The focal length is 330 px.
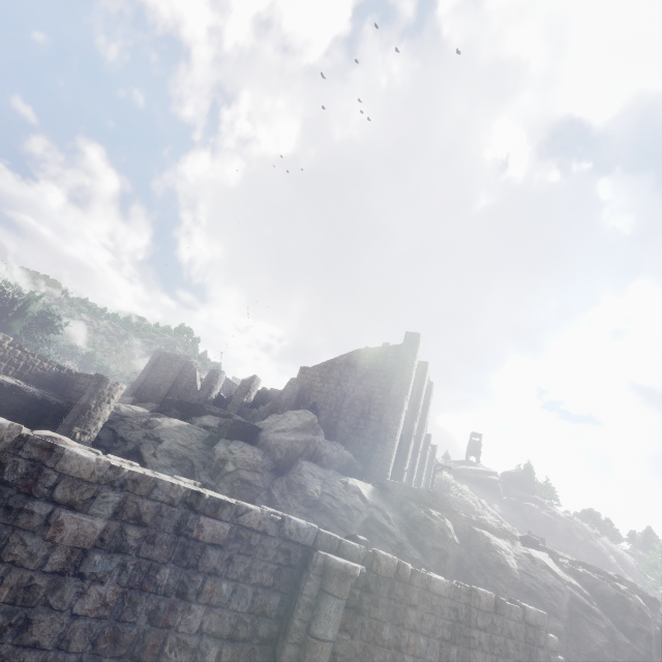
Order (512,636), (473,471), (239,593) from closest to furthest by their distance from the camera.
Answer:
(239,593), (512,636), (473,471)

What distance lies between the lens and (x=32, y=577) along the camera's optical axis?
4766 millimetres

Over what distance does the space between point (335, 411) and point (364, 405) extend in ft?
8.28

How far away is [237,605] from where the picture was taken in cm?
596

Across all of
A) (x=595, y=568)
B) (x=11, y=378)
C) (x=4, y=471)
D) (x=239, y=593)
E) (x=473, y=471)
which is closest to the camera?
(x=4, y=471)

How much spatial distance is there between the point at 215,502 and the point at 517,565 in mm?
18688

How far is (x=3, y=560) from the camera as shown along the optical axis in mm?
4676

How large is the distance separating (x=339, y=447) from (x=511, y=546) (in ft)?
36.5

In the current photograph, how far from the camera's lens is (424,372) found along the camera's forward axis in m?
31.8

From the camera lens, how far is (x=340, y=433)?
2647 cm

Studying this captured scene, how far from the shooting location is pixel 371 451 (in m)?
24.8

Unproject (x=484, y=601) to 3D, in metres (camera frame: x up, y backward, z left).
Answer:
(-7.09, -8.67, -4.02)

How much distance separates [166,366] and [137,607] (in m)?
36.5

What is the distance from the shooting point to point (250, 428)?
22516mm

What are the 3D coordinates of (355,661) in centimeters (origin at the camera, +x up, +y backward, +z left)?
(-676, -677, -50)

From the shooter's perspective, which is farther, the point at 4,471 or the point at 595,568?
the point at 595,568

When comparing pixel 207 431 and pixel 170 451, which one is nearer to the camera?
pixel 170 451

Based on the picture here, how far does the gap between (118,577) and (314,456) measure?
1545 cm

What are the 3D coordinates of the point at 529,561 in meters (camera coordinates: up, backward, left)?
(-12.43, -17.88, -10.70)

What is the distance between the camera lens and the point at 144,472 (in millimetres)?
5879

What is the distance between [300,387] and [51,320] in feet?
101

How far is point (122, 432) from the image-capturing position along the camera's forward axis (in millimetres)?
21672

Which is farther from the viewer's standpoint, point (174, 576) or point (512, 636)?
point (512, 636)
